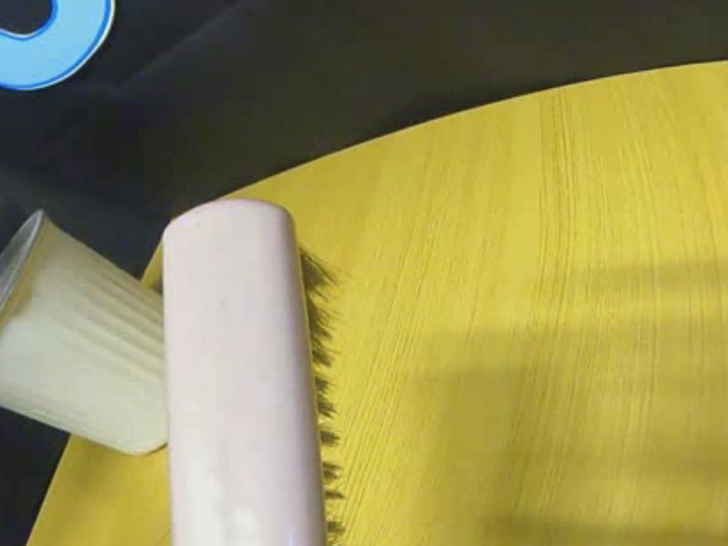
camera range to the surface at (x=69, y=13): 51.8 cm
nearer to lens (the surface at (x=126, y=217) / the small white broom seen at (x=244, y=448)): the small white broom seen at (x=244, y=448)
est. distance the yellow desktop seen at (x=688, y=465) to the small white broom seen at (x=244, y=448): 22.2 cm
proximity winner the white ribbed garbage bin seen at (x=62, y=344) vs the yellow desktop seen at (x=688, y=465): the yellow desktop
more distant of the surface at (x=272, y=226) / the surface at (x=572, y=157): the surface at (x=572, y=157)
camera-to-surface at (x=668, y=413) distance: 24.6 cm
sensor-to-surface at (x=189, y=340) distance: 11.4 cm
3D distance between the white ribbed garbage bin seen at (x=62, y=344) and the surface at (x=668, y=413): 45.8 cm
